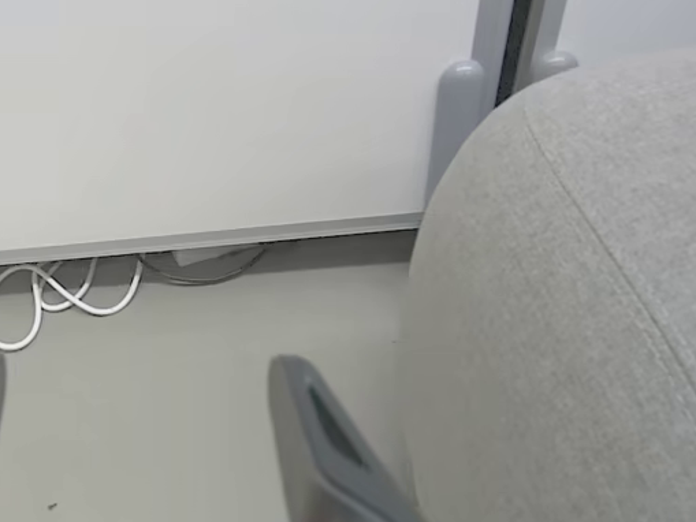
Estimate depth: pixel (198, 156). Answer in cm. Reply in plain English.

From the viewpoint of this photo, pixel (198, 156) is 69.0 cm away.

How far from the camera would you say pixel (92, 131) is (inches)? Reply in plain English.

The estimated depth of pixel (92, 131) from the camera is 25.6 in.

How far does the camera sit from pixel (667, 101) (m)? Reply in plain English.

From where the picture was taken, pixel (667, 101) is about 0.361 m away.

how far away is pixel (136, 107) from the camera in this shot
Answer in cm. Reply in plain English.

Pixel (136, 107) lies at roughly 64.6 cm from the camera.

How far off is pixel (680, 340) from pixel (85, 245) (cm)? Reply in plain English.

The 3D distance between pixel (85, 245) and pixel (680, 340) comes to 61.9 cm.

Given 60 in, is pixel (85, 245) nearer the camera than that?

yes

